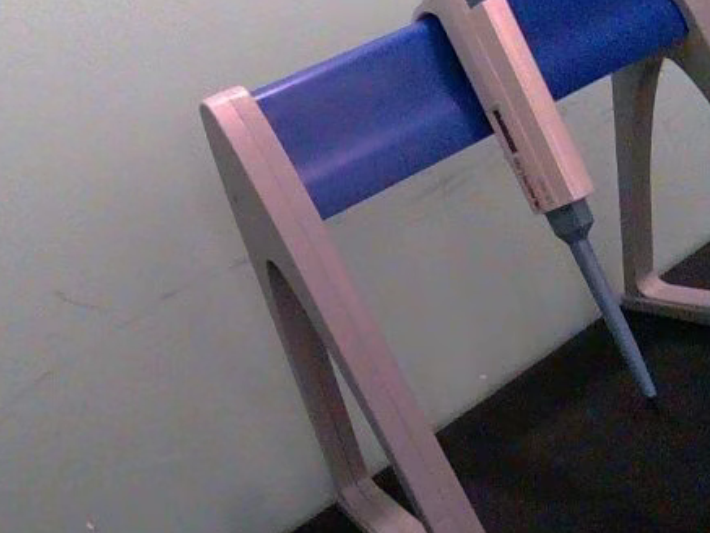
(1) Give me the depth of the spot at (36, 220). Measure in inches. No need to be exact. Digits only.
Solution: 13
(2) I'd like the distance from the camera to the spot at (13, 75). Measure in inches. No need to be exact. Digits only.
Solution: 13
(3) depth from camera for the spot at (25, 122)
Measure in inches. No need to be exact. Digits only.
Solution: 13
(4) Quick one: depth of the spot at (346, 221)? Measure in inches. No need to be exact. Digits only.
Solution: 16
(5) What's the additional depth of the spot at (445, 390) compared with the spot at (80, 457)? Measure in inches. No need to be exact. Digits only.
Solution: 3
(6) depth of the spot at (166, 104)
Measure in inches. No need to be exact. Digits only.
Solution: 14
